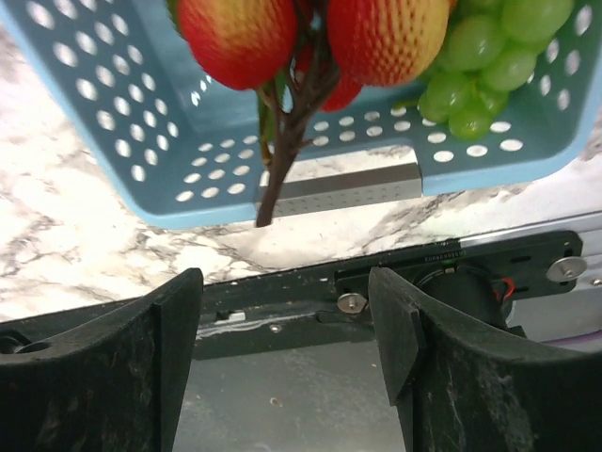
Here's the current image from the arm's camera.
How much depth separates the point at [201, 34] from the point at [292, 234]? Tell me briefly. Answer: Estimated 8.0 inches.
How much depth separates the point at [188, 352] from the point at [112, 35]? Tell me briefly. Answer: Estimated 2.1 inches.
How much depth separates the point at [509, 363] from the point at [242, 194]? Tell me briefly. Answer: Estimated 5.3 inches.
